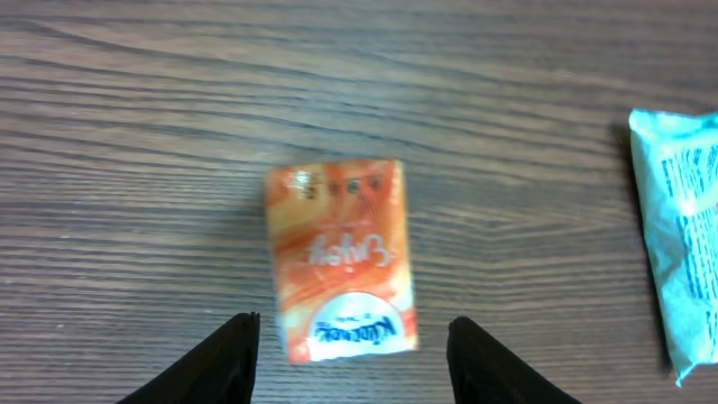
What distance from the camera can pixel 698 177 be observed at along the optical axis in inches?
6.12

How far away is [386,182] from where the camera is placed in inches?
5.37

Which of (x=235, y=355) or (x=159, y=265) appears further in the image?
(x=159, y=265)

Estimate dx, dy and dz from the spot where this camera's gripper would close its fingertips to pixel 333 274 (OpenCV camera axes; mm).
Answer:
(-8, -8, 39)

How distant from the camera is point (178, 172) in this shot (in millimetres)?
152

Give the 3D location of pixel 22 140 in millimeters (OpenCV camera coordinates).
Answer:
(-134, -24, 145)

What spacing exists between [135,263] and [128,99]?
68 millimetres

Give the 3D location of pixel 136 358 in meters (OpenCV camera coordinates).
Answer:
(-0.093, 0.067, 0.153)

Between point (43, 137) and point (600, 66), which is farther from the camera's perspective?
point (600, 66)

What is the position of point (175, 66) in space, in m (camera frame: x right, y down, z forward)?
(-0.075, -0.056, 0.151)

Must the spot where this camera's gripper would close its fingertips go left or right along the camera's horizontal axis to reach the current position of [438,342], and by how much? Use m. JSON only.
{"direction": "right", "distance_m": 0.038}

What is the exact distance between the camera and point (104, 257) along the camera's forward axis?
0.15 meters

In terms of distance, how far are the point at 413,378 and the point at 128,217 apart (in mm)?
143

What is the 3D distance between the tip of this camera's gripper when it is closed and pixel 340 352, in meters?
0.05

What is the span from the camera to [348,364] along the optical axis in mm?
163

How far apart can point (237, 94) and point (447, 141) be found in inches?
3.70

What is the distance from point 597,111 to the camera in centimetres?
17.2

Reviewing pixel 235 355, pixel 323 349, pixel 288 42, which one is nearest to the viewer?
pixel 235 355

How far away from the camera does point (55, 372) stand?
0.491ft

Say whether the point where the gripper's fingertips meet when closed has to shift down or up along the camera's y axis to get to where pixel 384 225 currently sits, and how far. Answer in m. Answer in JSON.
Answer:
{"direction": "up", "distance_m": 0.026}

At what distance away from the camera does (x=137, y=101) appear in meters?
0.15

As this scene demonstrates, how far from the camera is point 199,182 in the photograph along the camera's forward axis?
0.15 metres

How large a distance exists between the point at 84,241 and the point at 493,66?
0.19 meters

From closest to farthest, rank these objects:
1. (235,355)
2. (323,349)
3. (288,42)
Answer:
(235,355) < (323,349) < (288,42)

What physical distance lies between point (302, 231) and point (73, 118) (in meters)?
0.11

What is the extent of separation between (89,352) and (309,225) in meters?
0.11
